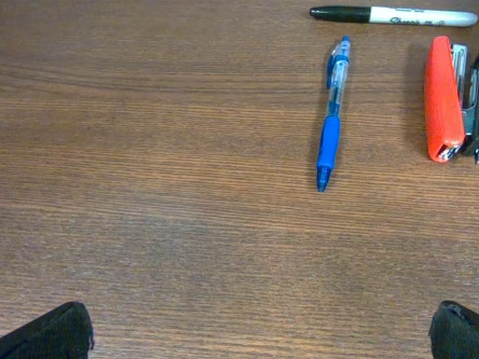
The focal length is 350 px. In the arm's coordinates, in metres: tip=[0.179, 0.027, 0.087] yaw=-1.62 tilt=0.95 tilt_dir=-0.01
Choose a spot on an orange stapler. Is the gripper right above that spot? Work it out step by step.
Orange stapler: at (454, 114)
Spot straight below the gripper: (273, 350)
Error right in the image ≈ 0.117 m
Error up in the image ≈ 0.137 m
Image right, in the arm's axes = (cos(yaw), sin(yaw)) = (cos(-1.62), sin(-1.62)) = (-0.049, -0.999)
Image up, in the arm's axes = (-sin(yaw), cos(yaw)) = (0.999, -0.049)
Move = error right × image right + error up × image up = 0.117 × (-0.049, -0.999) + 0.137 × (0.999, -0.049) = (0.131, -0.124) m
Target = tip + move = (0.179, 0.027) + (0.131, -0.124) = (0.310, -0.097) m
Distance to move = √(0.131² + (-0.124)²) = 0.180 m
Lined up (within 0.02 m)? 0.180 ≥ 0.02, so no
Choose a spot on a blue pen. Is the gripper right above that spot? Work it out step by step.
Blue pen: at (337, 66)
Spot straight below the gripper: (273, 350)
Error right in the image ≈ 0.049 m
Error up in the image ≈ 0.199 m
Image right, in the arm's axes = (cos(yaw), sin(yaw)) = (cos(-1.62), sin(-1.62)) = (-0.049, -0.999)
Image up, in the arm's axes = (-sin(yaw), cos(yaw)) = (0.999, -0.049)
Move = error right × image right + error up × image up = 0.049 × (-0.049, -0.999) + 0.199 × (0.999, -0.049) = (0.196, -0.059) m
Target = tip + move = (0.179, 0.027) + (0.196, -0.059) = (0.375, -0.032) m
Distance to move = √(0.196² + (-0.059)²) = 0.205 m
Lined up (within 0.02 m)? 0.205 ≥ 0.02, so no
